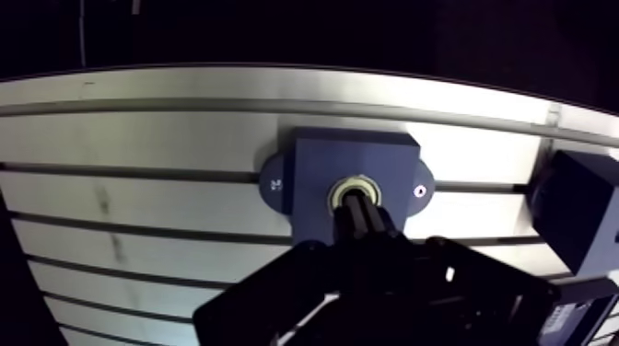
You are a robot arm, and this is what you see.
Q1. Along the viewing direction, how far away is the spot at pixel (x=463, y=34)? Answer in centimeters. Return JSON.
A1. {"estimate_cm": 19.9}

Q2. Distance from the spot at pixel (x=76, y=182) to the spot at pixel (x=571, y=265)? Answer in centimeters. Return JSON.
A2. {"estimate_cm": 38.4}

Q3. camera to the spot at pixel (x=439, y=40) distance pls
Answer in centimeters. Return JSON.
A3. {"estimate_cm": 20.1}

